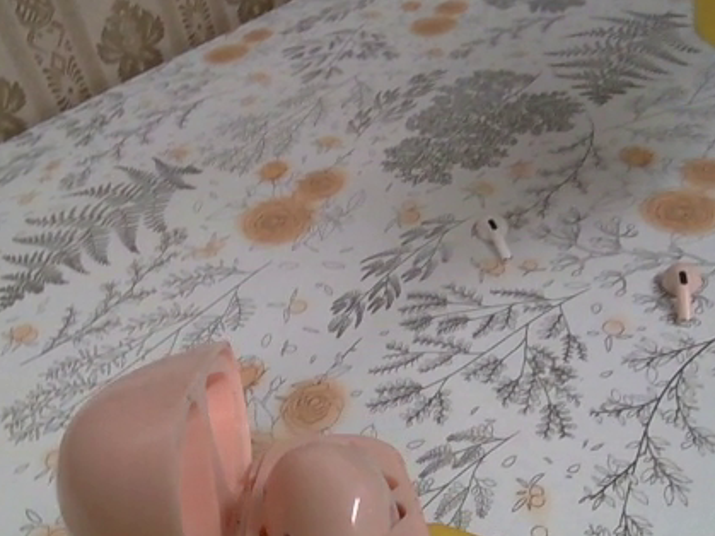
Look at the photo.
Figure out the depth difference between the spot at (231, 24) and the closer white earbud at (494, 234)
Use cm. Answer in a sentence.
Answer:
The gap is 31.4 cm.
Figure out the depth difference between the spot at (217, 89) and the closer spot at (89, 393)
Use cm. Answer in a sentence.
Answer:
The gap is 23.9 cm.
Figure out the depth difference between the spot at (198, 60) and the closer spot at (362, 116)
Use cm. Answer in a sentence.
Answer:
The gap is 11.7 cm.
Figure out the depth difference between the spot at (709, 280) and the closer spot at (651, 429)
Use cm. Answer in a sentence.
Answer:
The gap is 5.9 cm.
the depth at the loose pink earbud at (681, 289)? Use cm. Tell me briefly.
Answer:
30.0 cm or so.
